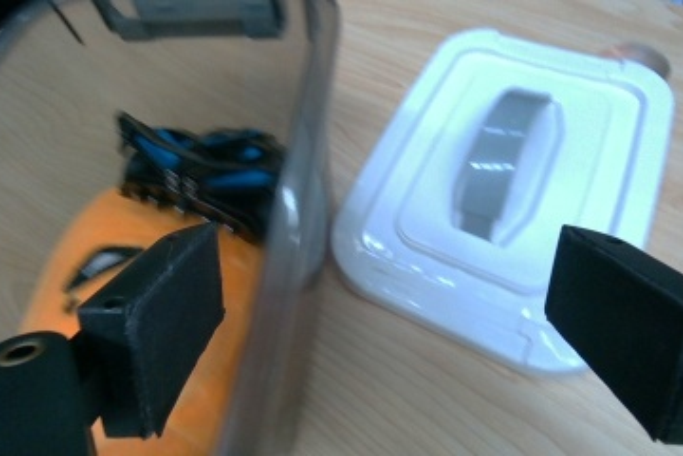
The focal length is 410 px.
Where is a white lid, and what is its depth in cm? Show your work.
Pixel: (461, 280)
Edges: (390, 127), (642, 246)
Size in pixels = sqrt((642 - 390)**2 + (246 - 127)**2) = 279 px
True size ~ 17.4 cm
Distance = focal length * true size / size in pixels = 410 * 17.4 / 279 = 25.6 cm
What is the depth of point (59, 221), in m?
0.298
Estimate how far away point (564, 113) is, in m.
0.294
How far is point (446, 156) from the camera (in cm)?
28.7
